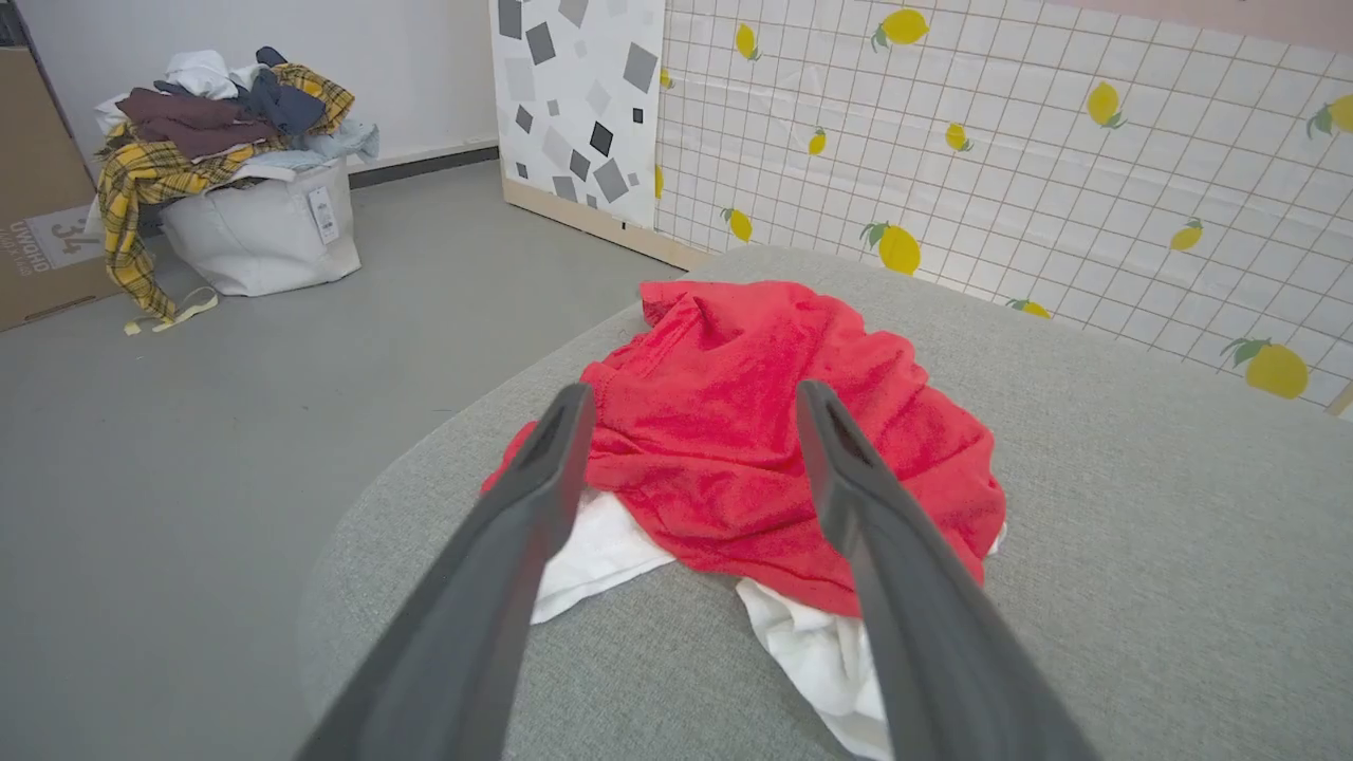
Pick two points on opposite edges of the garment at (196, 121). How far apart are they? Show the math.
Physical size: about 10.6 cm
Endpoints: (191, 159), (200, 97)
Size in the image = sqrt((200 - 191)^2 + (159 - 97)^2) = 63 px
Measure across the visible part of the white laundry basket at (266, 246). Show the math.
Physical size: about 22.1 cm
Endpoints: (252, 187), (278, 290)
Size in the image = sqrt((278 - 252)^2 + (290 - 187)^2) = 106 px
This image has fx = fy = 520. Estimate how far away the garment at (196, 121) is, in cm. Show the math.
Depth = focal length * physical size / size in the image = 520 * 10.6 / 63 = 87.5 cm
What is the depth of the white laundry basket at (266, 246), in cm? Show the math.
Depth = focal length * physical size / size in the image = 520 * 22.1 / 106 = 108.4 cm
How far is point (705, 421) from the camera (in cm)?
26.1
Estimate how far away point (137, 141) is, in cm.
86.9
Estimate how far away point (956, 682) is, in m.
0.068
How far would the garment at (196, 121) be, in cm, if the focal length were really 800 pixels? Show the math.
Depth = focal length * physical size / size in the image = 800 * 10.6 / 63 = 134.6 cm
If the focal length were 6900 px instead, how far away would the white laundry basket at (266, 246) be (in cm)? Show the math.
Depth = focal length * physical size / size in the image = 6900 * 22.1 / 106 = 1438.6 cm
